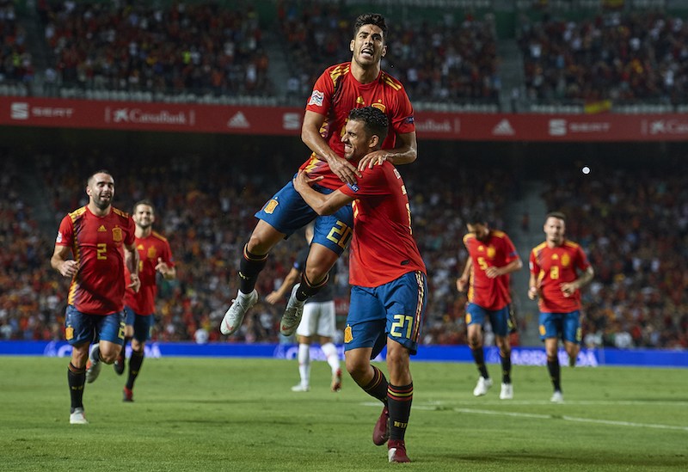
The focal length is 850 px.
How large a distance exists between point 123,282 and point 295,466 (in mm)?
4313

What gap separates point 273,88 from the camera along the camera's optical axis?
34.0m

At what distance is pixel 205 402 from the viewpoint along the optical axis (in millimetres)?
12828

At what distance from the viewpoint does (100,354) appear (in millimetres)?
9844

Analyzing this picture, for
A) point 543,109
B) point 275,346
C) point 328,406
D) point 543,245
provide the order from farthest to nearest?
point 543,109 → point 275,346 → point 543,245 → point 328,406

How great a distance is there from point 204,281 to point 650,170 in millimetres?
19926

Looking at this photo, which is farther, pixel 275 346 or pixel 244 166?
pixel 244 166

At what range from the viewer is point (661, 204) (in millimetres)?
34562

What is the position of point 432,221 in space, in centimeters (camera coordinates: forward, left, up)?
(3334, -344, 57)

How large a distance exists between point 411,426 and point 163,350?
17188 millimetres

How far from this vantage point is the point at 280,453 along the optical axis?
23.9 feet

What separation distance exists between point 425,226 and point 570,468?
26486 mm

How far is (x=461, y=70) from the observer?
35.6m

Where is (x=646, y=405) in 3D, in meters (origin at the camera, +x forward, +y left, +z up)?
(13.51, -4.78, -2.68)

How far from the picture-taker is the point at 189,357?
83.2 ft

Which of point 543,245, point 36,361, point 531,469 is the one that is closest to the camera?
point 531,469

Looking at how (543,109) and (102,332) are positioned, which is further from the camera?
(543,109)

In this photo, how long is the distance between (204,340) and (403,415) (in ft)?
67.6

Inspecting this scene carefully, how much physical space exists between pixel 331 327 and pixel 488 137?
19.2 m

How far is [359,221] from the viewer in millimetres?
7164

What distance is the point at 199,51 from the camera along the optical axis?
33.6 meters

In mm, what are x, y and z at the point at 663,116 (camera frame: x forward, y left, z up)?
(33156, -12402, 4640)

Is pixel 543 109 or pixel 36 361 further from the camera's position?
pixel 543 109
